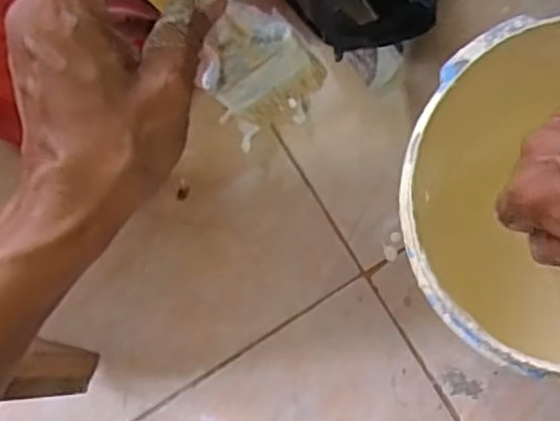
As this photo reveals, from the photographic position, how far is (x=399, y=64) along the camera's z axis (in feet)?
1.977

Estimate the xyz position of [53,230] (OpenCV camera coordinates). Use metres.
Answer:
(-0.092, 0.010, 0.312)

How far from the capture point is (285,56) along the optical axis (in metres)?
0.443

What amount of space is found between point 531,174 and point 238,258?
329 millimetres

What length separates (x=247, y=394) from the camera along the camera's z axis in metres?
0.597

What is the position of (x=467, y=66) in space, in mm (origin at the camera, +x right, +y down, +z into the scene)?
(111, -84, 409)

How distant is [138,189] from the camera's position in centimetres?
33.1

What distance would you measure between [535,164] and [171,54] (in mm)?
180

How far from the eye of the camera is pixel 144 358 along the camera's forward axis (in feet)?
2.032

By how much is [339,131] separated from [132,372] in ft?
0.909

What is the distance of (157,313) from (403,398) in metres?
0.225

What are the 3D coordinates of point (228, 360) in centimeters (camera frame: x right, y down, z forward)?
(-4.3, 13.1, 60.9)

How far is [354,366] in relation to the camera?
574mm

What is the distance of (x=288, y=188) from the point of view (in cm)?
62.3

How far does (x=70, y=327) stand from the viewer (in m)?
0.647

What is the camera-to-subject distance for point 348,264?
598mm
